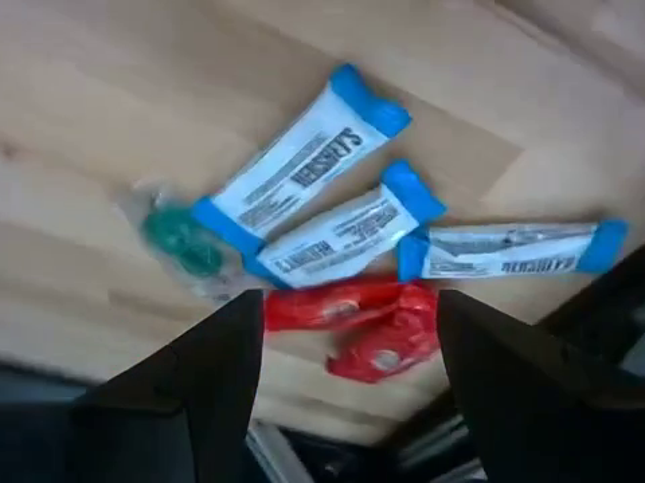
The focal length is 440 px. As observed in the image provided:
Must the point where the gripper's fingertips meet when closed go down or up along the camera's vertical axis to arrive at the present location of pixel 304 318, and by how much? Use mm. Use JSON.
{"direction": "down", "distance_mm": 20}

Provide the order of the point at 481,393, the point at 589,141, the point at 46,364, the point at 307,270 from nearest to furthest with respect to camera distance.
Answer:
the point at 481,393
the point at 589,141
the point at 307,270
the point at 46,364

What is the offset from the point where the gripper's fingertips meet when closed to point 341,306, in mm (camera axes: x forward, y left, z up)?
(107, 0, -14)

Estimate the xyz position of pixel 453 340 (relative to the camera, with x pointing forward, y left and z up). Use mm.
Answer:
(99, -30, -22)

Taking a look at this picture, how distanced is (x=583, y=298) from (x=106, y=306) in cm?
25.9

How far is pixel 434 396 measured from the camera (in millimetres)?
304

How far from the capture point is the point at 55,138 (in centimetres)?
17.6

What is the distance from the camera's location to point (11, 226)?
0.691ft

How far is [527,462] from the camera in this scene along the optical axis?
0.238 feet

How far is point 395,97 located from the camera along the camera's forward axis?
0.515 ft

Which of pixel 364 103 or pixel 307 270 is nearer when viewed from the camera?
pixel 364 103

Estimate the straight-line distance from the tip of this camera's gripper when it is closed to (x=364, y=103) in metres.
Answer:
0.079

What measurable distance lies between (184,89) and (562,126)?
140 millimetres

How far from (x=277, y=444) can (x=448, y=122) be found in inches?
11.07

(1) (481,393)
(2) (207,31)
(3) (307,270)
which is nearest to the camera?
(1) (481,393)

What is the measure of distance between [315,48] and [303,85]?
0.014 m

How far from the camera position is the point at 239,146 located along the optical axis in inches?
6.85

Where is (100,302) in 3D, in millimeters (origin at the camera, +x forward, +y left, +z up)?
(250, 128, -35)

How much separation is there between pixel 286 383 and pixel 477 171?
198mm

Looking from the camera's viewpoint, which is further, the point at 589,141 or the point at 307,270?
the point at 307,270

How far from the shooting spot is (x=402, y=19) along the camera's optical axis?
0.139m

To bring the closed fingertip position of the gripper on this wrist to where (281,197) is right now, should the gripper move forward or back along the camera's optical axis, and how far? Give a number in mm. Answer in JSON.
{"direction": "forward", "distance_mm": 70}

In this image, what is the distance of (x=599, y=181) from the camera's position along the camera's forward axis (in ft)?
0.580

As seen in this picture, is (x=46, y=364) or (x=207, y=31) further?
(x=46, y=364)

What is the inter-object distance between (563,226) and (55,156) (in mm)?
219

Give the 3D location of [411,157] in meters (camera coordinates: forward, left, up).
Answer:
(0.174, -0.035, 0.033)

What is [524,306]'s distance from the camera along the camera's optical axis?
230 millimetres
